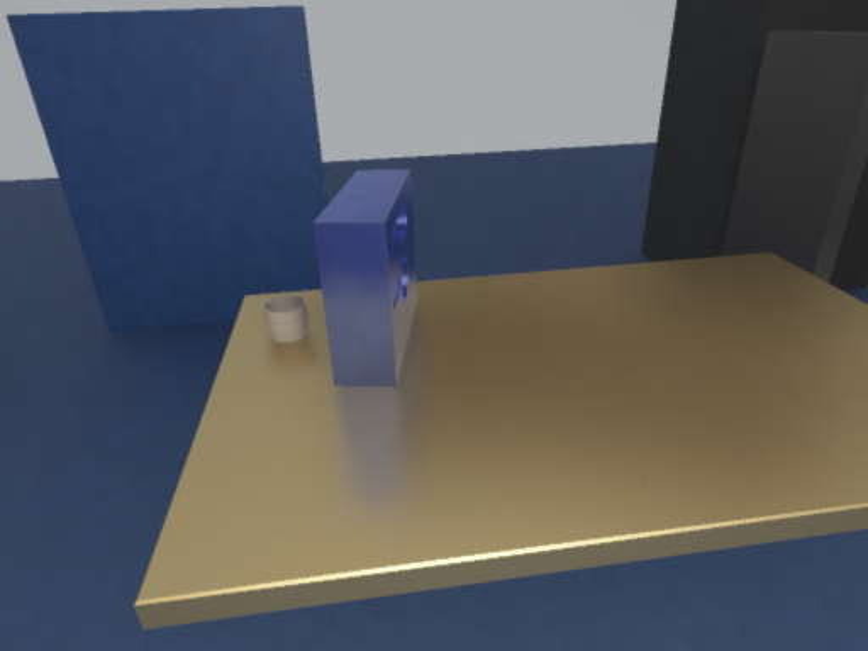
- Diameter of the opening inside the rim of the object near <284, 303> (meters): 0.049
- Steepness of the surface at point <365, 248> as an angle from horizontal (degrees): 90
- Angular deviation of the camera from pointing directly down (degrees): 62
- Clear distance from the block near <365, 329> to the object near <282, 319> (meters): 0.060
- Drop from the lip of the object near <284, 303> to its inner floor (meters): 0.040
